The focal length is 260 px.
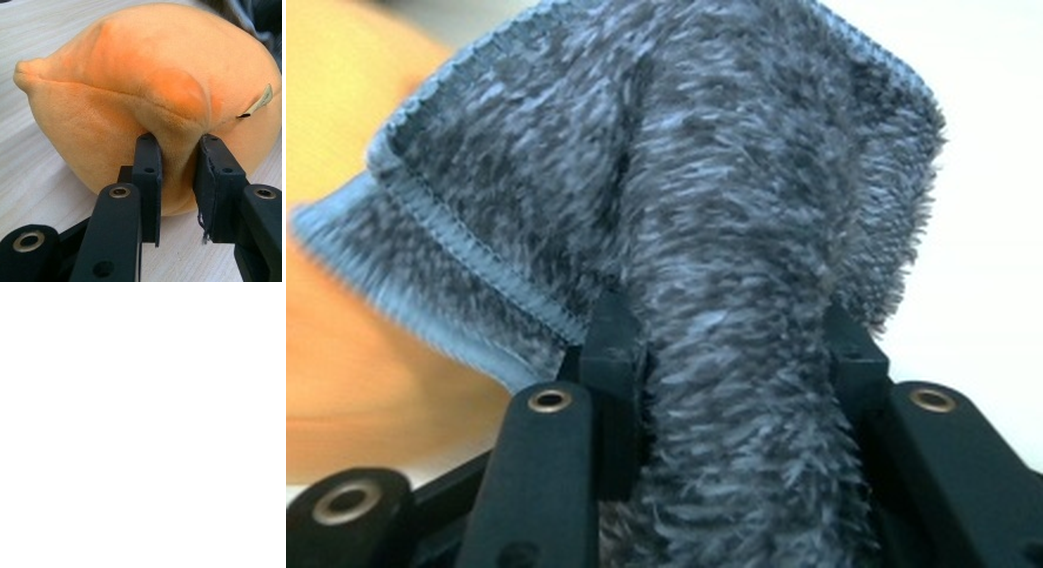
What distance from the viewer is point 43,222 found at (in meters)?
0.160

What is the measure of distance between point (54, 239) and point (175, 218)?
12.3cm

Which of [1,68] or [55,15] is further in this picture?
[55,15]

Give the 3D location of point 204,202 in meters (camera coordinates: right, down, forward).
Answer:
(0.022, 0.021, 0.084)

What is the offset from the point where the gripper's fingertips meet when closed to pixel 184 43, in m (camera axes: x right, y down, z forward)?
(0.005, -0.054, 0.007)

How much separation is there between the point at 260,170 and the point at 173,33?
5.47 inches

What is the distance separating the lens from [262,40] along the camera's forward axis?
7.64 inches

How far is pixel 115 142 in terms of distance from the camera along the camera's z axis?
111mm

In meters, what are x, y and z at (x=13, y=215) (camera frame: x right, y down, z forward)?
(-0.079, 0.046, 0.161)

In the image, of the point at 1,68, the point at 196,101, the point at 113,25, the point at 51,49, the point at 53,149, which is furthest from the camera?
the point at 51,49

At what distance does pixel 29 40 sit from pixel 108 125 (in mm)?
217

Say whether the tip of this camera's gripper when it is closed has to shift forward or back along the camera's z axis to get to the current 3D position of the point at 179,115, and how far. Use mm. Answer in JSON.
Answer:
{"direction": "back", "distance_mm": 22}

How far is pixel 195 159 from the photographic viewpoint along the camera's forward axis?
10.1 cm

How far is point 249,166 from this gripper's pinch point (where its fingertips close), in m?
0.055

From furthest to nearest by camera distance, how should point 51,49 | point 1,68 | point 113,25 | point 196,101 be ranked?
point 51,49, point 1,68, point 113,25, point 196,101

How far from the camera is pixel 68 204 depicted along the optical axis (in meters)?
0.169

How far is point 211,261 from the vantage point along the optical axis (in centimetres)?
15.4

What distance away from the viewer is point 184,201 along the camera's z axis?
113mm

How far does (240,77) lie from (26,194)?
5.79 inches

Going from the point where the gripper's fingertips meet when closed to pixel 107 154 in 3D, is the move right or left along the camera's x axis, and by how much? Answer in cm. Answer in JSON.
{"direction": "left", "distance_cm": 3.1}

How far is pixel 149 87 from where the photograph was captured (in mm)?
94

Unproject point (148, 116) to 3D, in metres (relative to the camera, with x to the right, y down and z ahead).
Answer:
(0.003, -0.009, 0.097)

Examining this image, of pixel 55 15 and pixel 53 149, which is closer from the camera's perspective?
pixel 53 149

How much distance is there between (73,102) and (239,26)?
0.544ft

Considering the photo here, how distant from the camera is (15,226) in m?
0.158

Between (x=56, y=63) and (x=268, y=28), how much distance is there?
6.63 inches
